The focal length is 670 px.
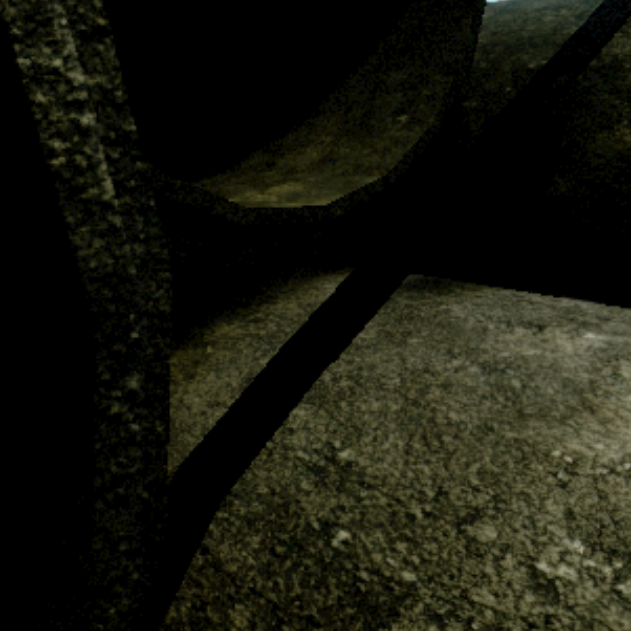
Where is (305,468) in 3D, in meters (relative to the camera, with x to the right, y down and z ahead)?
(-0.03, 0.26, 1.23)

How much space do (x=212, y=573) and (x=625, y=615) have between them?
0.61m

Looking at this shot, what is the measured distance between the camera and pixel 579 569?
37.8 inches

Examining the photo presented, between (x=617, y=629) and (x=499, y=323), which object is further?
(x=499, y=323)

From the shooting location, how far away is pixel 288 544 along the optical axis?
1.14 m

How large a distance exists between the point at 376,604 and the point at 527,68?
199cm

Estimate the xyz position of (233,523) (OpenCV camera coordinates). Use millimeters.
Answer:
(-148, 344, 1211)

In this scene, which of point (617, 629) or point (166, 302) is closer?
point (166, 302)

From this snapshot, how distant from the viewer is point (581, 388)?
1.21 m

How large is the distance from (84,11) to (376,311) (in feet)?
3.14

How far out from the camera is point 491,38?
2563 millimetres

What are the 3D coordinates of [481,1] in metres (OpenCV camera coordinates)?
(0.55, -1.06, 2.18)

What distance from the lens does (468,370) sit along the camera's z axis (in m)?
1.31

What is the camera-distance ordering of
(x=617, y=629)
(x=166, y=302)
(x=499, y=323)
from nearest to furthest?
(x=166, y=302), (x=617, y=629), (x=499, y=323)

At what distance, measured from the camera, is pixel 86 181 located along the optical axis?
1.94ft

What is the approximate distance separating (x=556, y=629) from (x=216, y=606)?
511 mm

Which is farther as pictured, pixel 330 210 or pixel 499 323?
pixel 330 210

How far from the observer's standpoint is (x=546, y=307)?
1.60 meters

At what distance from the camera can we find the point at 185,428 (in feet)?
4.66

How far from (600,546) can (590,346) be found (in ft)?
1.44

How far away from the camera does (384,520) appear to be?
111 centimetres

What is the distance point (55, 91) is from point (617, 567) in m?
0.87

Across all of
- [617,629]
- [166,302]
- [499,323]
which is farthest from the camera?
[499,323]
